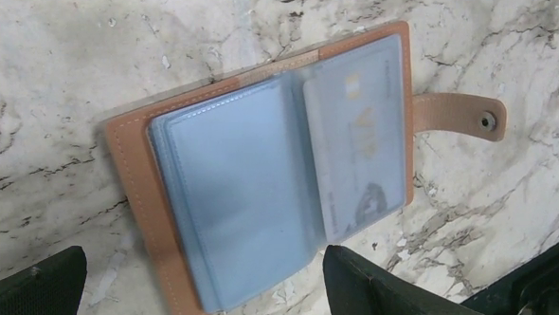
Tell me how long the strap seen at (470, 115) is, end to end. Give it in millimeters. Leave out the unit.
46
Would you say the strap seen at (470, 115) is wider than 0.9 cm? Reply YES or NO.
YES
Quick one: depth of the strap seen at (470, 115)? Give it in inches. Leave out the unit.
8.1
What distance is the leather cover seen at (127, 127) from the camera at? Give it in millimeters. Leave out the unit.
152
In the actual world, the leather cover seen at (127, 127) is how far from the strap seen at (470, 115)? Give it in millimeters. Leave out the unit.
168
